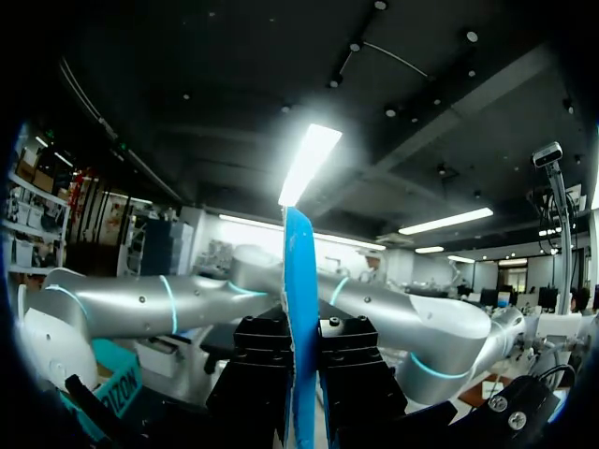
Query: How far does point (343, 144) lie from the point of view of this shot?
Result: 8.2 feet
Query: How far does point (269, 126) lie from the point of view of this shot?
Result: 8.0 feet
Query: How far does point (324, 191) lie from the point of view of this shot?
Result: 11.9 feet
Query: How far does point (345, 124) lie from the point of view of this shot?
Result: 7.1 feet
Query: How far does point (391, 151) lie from the point of view of this shot?
Result: 6.6 feet
Query: How far does point (248, 105) lie from the point of view of this shot?
Result: 6.8 feet
